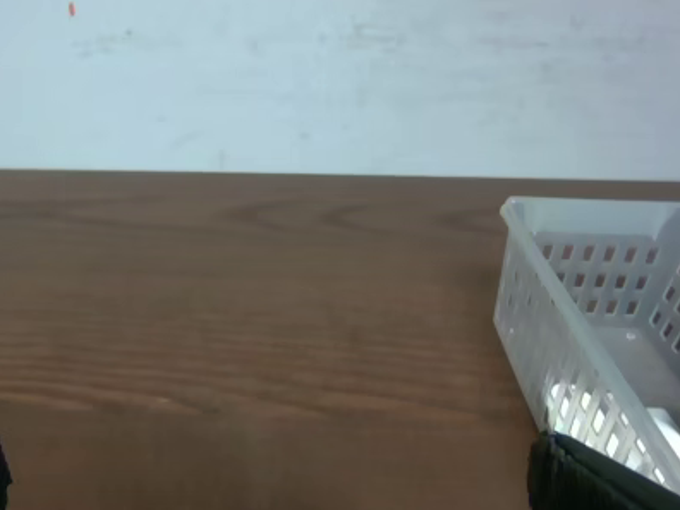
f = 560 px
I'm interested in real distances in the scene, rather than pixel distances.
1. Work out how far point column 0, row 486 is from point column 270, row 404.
24.1 centimeters.
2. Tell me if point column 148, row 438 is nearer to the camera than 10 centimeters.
Nope.
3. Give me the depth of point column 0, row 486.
8.7 centimeters.
